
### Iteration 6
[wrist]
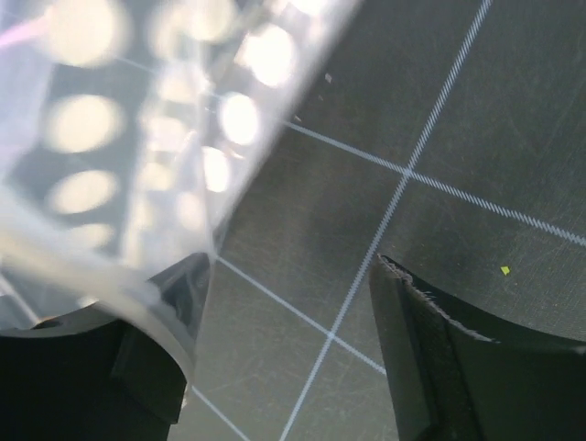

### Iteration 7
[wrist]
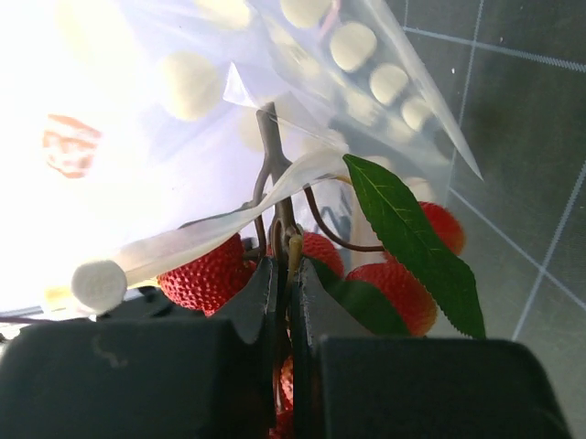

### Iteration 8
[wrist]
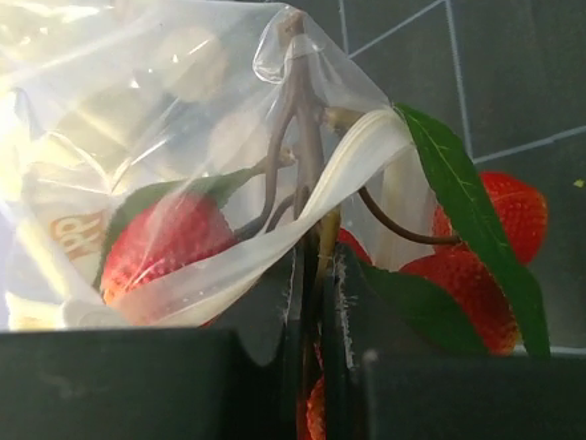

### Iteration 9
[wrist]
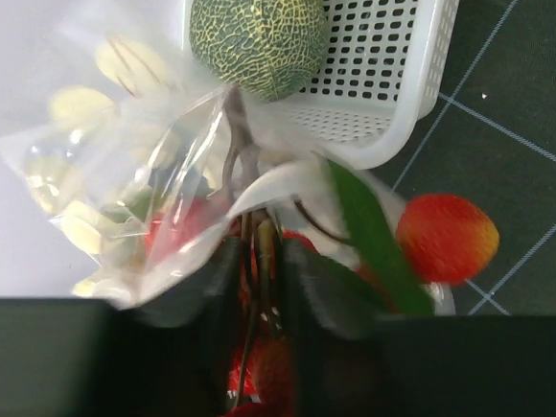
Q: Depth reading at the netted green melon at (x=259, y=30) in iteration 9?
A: 26.5 cm.
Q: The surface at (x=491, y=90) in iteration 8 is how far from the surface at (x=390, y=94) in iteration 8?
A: 8.6 cm.
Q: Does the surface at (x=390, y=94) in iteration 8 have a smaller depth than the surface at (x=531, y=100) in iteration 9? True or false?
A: False.
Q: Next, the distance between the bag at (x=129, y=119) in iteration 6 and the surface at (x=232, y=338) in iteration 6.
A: 20.9 cm.
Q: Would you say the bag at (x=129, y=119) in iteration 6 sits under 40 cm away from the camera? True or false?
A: True.
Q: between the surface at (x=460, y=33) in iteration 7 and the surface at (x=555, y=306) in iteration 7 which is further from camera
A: The surface at (x=460, y=33) in iteration 7.
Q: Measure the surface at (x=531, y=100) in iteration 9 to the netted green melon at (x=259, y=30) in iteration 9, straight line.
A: 19.0 cm.
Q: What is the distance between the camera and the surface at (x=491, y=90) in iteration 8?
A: 28.9 cm.
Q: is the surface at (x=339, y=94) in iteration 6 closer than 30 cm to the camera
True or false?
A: True.
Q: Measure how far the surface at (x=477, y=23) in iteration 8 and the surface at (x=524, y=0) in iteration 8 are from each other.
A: 3.2 cm.
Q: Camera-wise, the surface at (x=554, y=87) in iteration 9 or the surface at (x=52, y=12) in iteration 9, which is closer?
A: The surface at (x=554, y=87) in iteration 9.
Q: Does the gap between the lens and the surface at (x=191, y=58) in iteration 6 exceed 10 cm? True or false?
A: True.
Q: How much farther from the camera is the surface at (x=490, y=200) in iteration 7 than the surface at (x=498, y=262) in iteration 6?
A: 7.0 cm.
